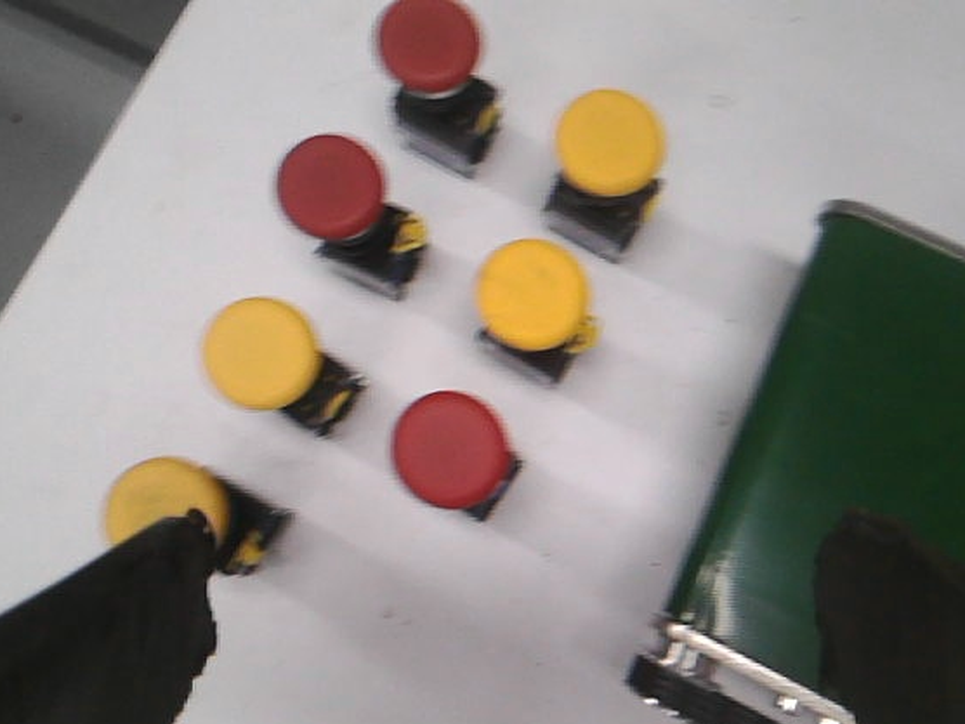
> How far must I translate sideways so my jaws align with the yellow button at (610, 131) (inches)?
Right: 1.3 inches
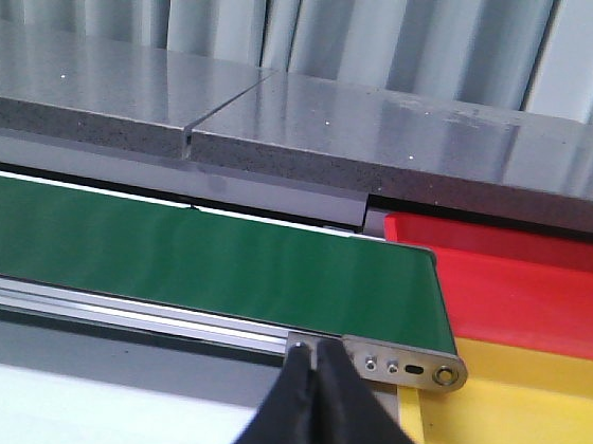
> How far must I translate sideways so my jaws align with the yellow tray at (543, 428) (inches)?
Right: 6.4 inches
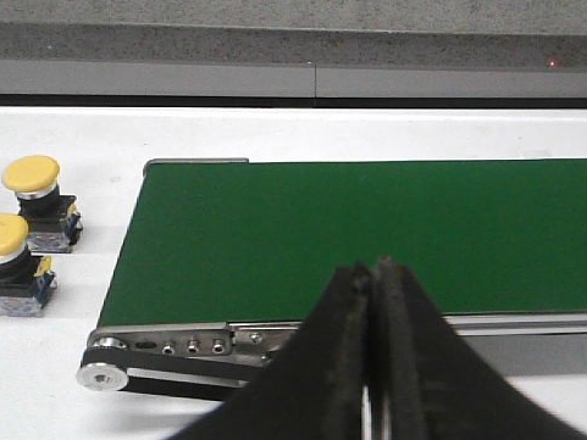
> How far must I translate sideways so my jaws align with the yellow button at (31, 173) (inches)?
Left: 9.5 inches
